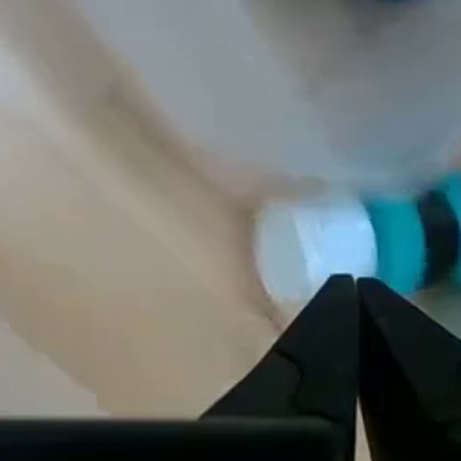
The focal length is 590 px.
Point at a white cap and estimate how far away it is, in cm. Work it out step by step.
Location: (314, 232)
Edge pixels: (255, 259), (374, 244)
Size in pixels = sqrt((374 - 255)^2 + (259 - 244)^2) = 120 px
True size ≈ 3.4 cm
Distance from the camera = focal length * true size / size in pixels = 590 * 3.4 / 120 = 16.7 cm
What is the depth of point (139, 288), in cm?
15.0
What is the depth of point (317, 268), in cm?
15.5
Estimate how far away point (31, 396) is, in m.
0.14
